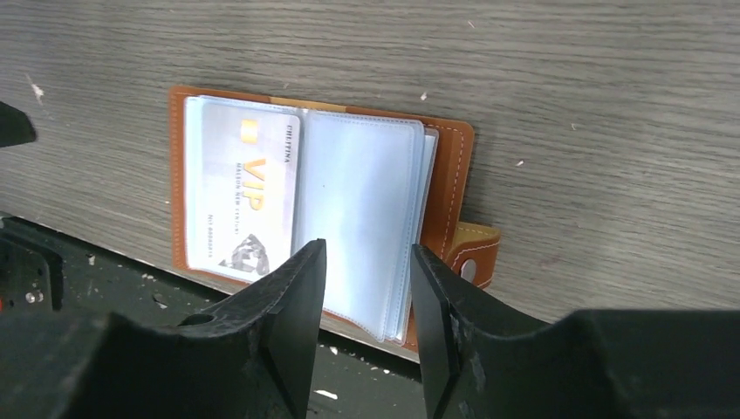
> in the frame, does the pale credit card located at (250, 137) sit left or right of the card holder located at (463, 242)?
left
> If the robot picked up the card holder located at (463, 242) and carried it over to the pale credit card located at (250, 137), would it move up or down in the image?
up
